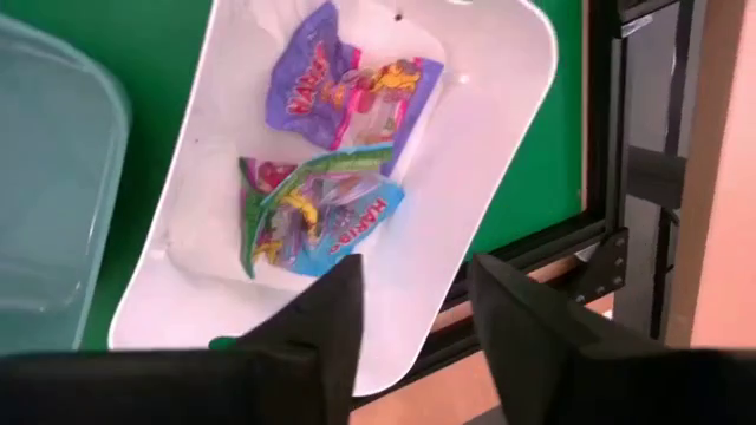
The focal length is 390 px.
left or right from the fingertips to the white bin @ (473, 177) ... right
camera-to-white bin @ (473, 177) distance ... 19.0 cm
